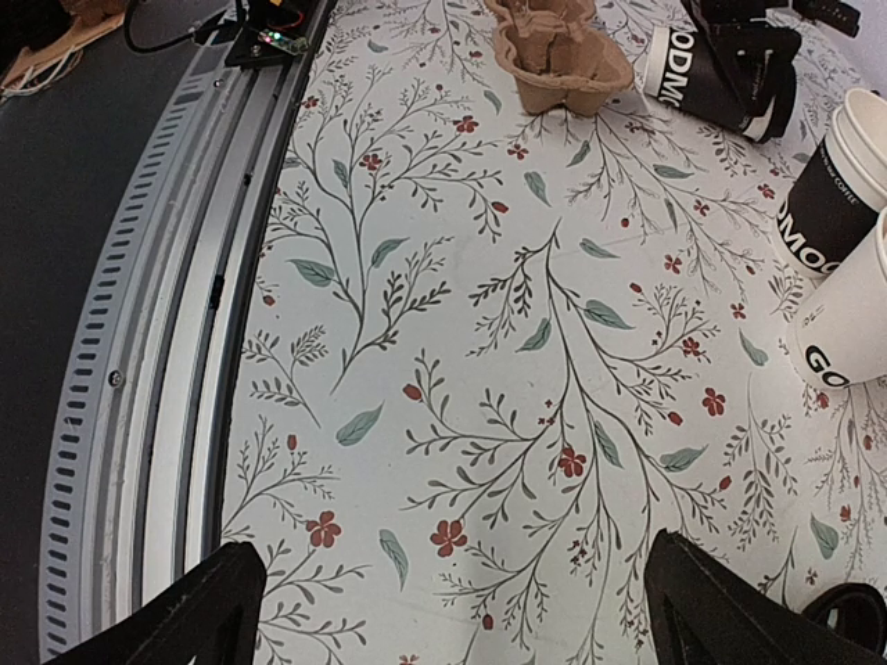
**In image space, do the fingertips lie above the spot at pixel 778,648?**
yes

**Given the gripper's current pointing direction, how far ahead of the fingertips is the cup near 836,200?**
about 16.4cm

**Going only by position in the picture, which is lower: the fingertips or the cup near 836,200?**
the fingertips

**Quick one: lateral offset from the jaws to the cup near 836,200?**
24.0cm right

